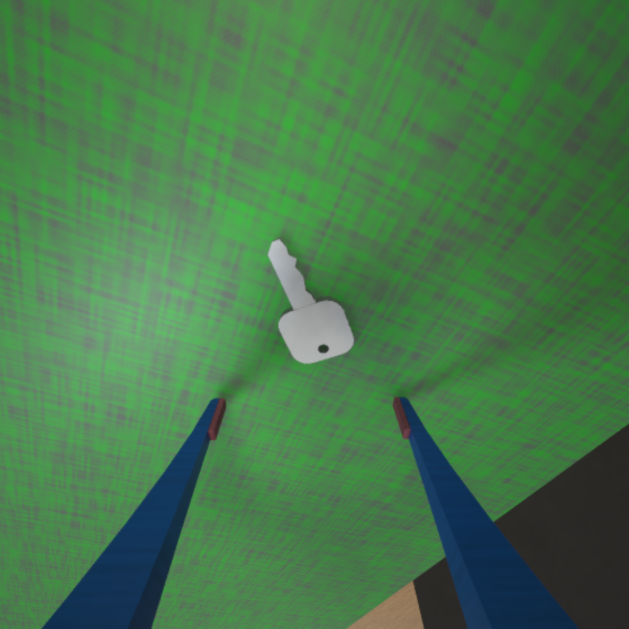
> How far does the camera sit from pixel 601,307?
It's about 4.1 inches away.
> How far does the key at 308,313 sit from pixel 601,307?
About 4.0 inches.
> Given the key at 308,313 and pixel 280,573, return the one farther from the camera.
Pixel 280,573 sits farther back.
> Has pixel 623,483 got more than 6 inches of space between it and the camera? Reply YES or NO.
YES
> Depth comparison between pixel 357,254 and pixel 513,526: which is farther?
Pixel 513,526 is further away.
